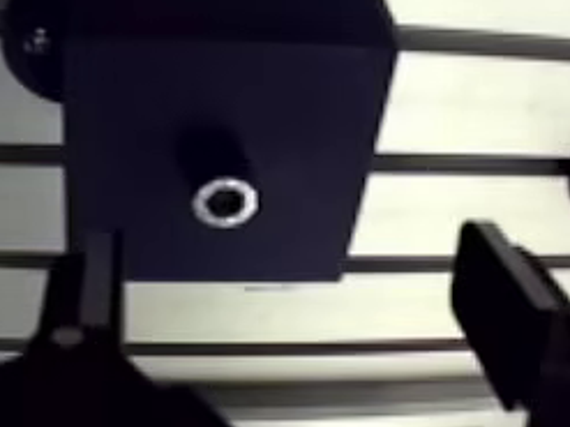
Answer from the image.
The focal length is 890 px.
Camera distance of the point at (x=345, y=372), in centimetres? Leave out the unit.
38.8

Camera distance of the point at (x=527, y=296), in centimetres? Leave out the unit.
14.8

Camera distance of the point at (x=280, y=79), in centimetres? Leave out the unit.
19.5

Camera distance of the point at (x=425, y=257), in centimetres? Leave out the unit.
35.1

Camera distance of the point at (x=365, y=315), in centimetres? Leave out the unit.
36.2

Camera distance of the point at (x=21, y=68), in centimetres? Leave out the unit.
24.8

